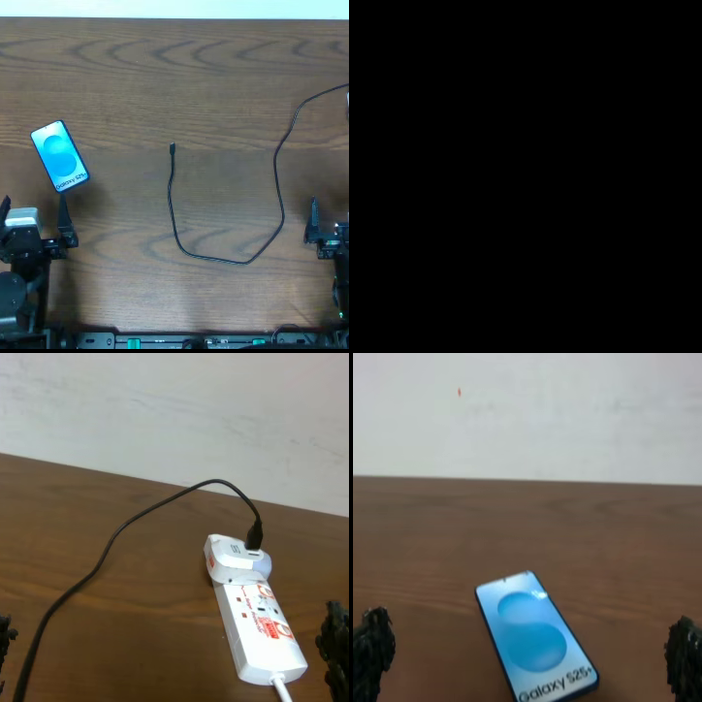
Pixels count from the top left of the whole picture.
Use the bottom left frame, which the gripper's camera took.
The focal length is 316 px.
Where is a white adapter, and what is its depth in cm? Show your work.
Location: (232, 555)
Opposite edges: (225, 626), (280, 607)
Span in pixels = sqrt((280 - 225)**2 + (626 - 607)**2) = 58 px
Real span ~ 6.1 cm
Distance = focal length * real span / span in pixels = 316 * 6.1 / 58 = 33.2 cm
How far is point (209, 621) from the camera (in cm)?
32.6
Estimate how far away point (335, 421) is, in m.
0.571
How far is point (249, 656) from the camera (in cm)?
27.0
